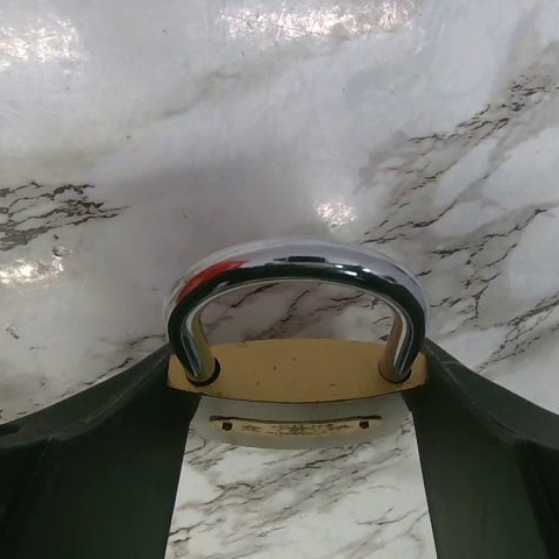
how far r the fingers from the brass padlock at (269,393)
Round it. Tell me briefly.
About 3 centimetres.
